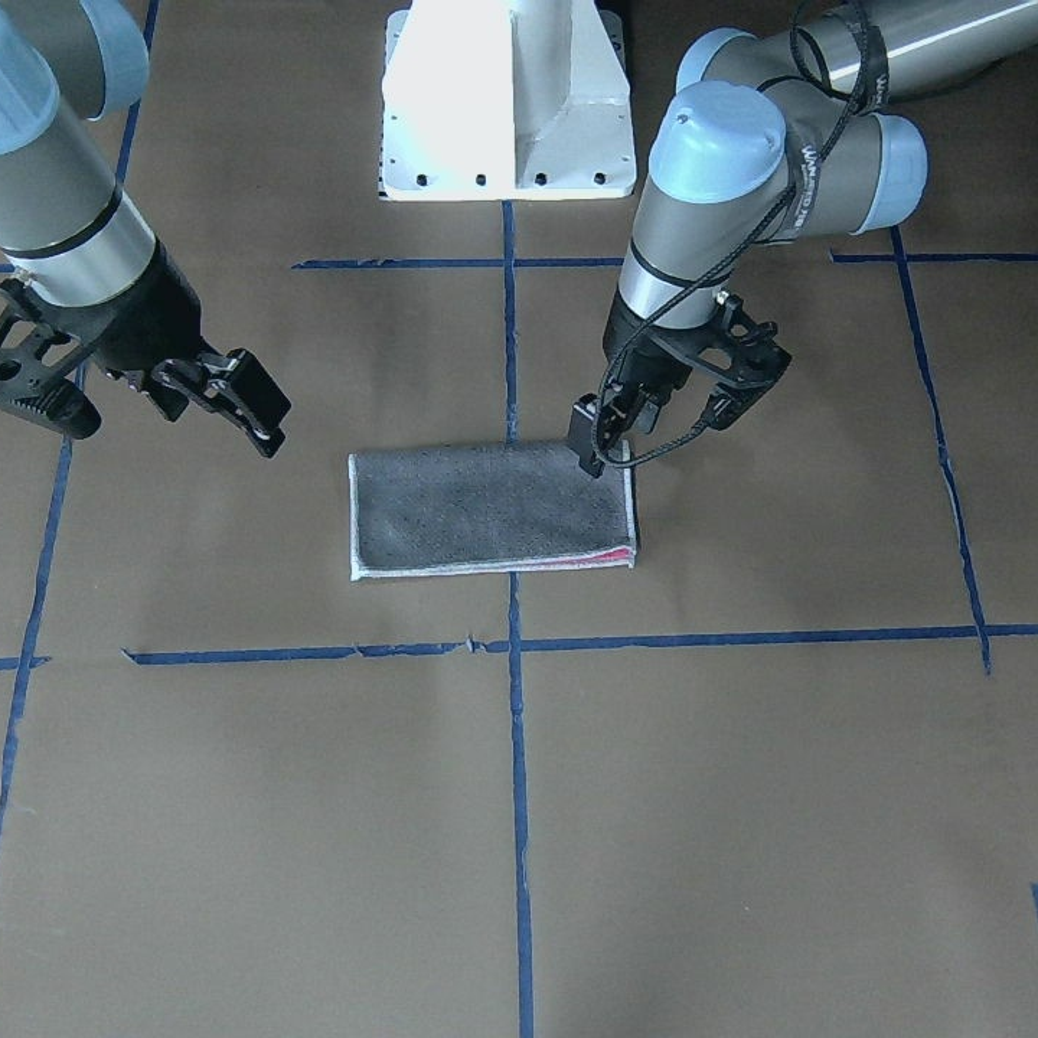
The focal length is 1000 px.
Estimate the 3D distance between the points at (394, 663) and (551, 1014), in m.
0.292
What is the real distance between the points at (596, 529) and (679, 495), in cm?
8.4
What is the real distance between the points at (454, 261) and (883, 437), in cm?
45.2
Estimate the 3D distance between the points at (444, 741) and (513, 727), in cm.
5.7
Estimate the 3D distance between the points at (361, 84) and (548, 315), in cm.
36.0
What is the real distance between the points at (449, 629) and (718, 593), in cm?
23.3
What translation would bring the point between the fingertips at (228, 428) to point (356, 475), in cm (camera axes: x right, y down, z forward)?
6.3, 2.7, 14.2
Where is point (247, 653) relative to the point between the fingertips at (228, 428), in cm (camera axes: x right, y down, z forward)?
-1.4, 17.7, 8.2
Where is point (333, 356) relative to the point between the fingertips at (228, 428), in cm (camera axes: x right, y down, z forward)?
2.7, -8.9, 20.5
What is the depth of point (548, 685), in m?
0.819
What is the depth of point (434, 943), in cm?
74.0
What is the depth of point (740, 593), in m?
0.862
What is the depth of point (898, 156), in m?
0.657
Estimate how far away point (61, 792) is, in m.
0.773
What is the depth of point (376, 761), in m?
0.790
